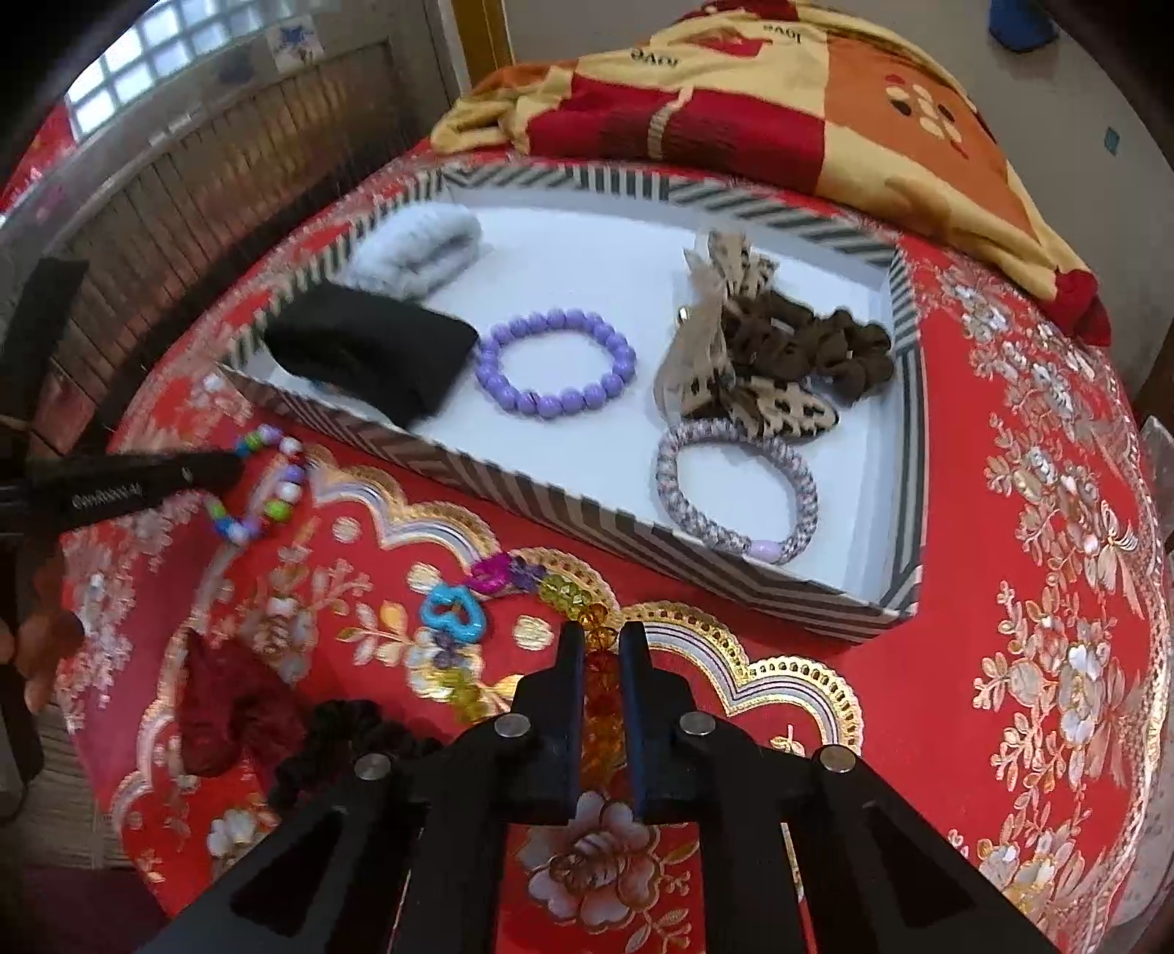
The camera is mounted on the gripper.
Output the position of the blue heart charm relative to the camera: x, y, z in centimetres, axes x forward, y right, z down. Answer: (14.6, -5.2, 3.2)
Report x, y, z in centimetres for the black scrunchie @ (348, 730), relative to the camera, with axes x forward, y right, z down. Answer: (11.5, -7.5, 6.5)
